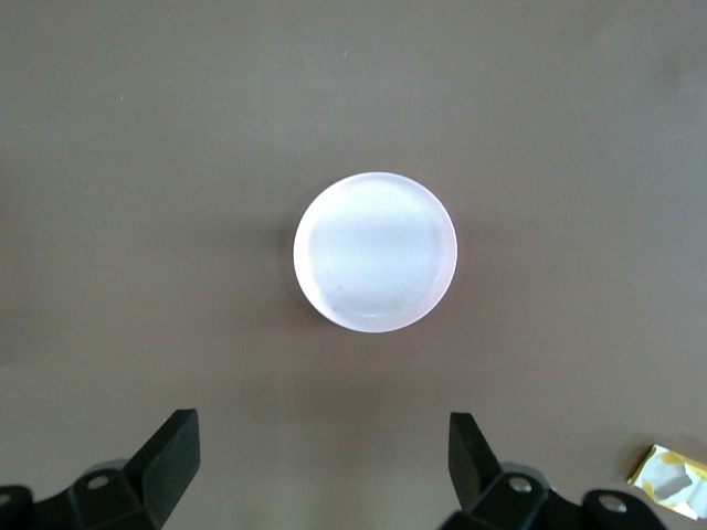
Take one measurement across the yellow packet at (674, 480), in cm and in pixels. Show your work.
Physical size ≈ 7.5 cm
Opposite edges: (664, 506), (685, 456)
Size in pixels = sqrt((685 - 664)^2 + (506 - 456)^2) = 54 px
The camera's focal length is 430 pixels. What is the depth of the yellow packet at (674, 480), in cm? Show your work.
Depth = focal length * physical size / size in pixels = 430 * 7.5 / 54 = 59.7 cm
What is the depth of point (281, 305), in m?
0.515
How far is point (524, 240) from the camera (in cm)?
50.6
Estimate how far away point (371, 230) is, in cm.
49.4
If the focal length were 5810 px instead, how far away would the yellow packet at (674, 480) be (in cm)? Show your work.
Depth = focal length * physical size / size in pixels = 5810 * 7.5 / 54 = 806.9 cm
